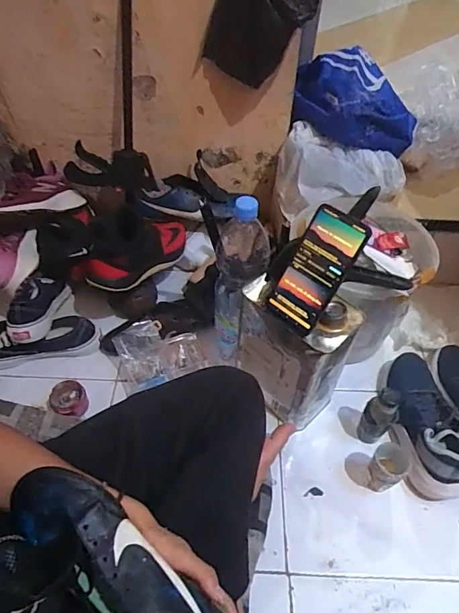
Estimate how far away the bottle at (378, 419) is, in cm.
69.9
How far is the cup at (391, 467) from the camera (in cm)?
65.9
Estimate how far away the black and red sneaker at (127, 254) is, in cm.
83.0
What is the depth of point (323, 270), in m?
0.577
